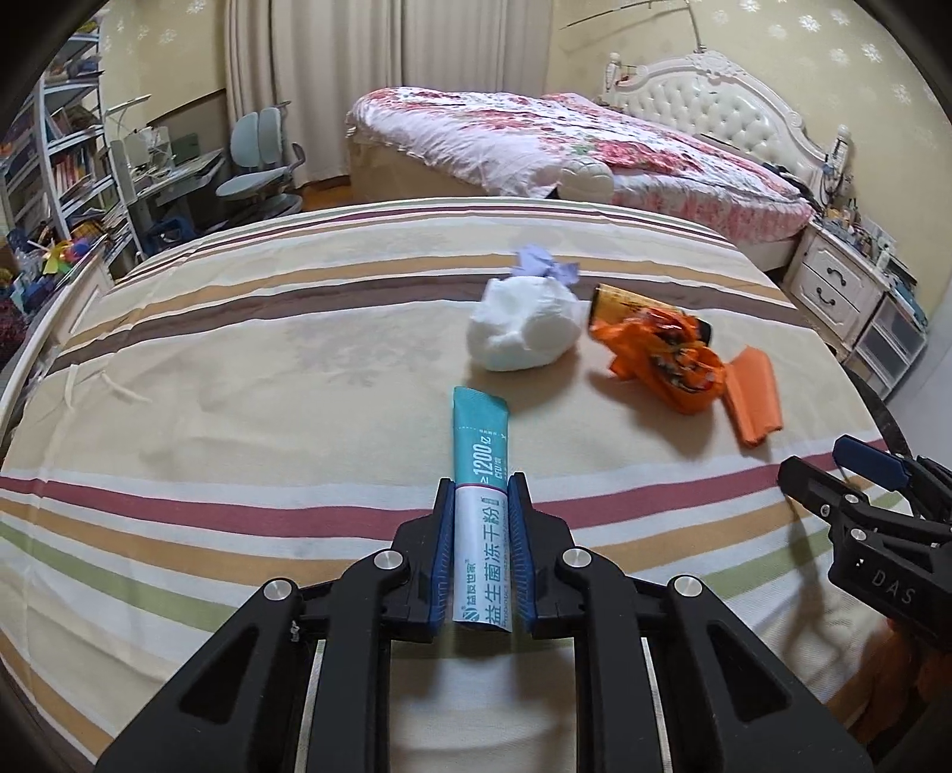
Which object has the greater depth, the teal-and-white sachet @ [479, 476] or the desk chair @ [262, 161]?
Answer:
The desk chair
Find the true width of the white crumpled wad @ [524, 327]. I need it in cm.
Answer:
4.7 cm
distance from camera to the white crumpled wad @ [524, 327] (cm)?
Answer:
14.0 cm
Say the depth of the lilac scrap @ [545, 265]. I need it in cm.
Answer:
19.8 cm
